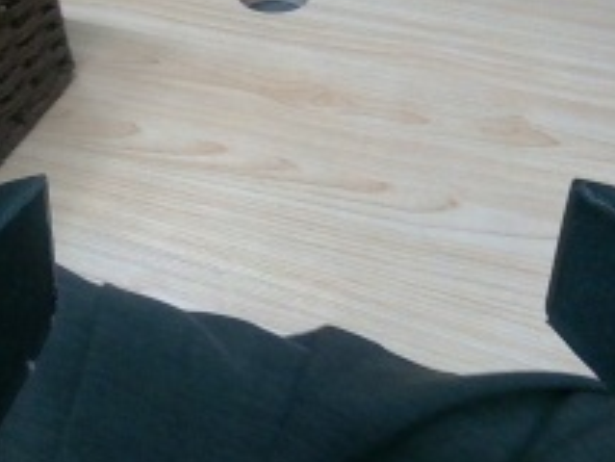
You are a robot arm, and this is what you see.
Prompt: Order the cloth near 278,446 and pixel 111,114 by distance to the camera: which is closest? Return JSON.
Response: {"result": "cloth near 278,446"}

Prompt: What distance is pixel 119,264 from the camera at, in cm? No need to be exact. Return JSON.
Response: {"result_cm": 27}

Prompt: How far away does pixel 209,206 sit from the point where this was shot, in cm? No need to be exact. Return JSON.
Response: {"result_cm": 29}

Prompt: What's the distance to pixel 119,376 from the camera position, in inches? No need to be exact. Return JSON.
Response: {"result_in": 7}

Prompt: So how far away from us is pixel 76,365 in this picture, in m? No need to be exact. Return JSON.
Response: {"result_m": 0.18}

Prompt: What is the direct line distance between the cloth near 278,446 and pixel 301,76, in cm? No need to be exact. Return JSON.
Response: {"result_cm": 24}

